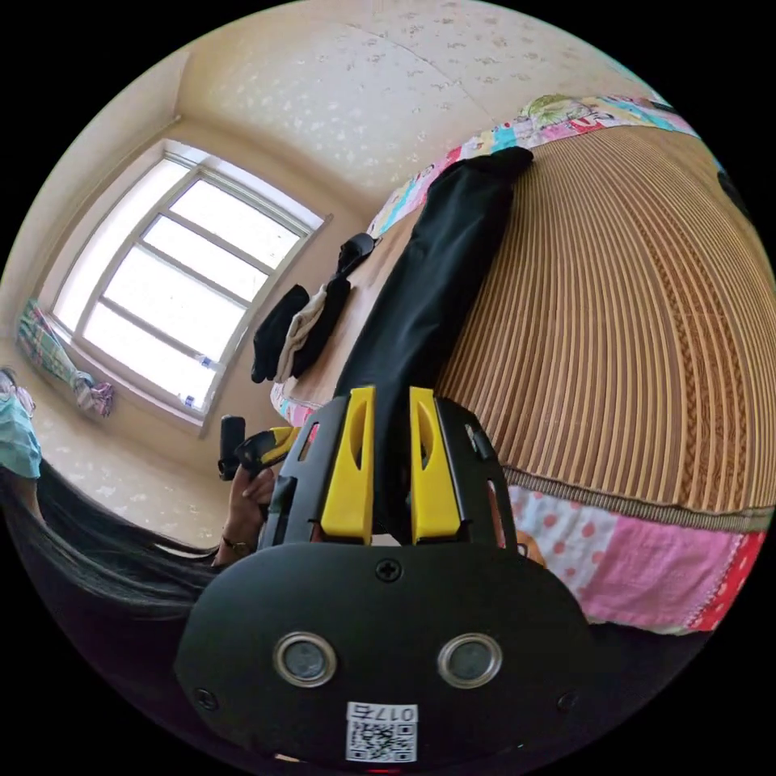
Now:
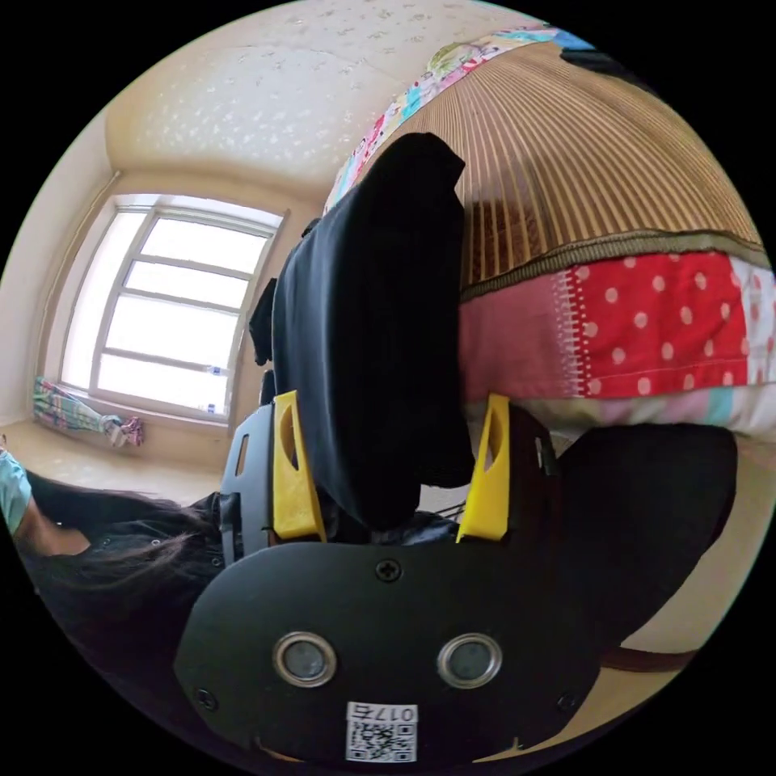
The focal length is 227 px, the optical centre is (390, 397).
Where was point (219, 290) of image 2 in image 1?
[235, 276]
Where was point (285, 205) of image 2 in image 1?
[330, 209]
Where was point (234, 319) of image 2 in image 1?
[240, 312]
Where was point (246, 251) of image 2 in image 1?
[275, 244]
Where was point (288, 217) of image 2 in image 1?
[330, 222]
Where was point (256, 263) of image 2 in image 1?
[281, 260]
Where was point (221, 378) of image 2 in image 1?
[209, 372]
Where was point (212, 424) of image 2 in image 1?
[185, 418]
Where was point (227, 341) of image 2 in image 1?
[226, 333]
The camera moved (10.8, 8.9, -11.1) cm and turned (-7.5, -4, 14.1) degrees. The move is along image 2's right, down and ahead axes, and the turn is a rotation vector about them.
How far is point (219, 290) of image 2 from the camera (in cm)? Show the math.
In image 1: (235, 276)
Lens distortion: too large to triangulate
Depth by eye ≈ 131.4 cm
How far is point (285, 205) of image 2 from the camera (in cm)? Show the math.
In image 1: (330, 209)
Lens distortion: too large to triangulate
Depth by eye ≈ 128.4 cm
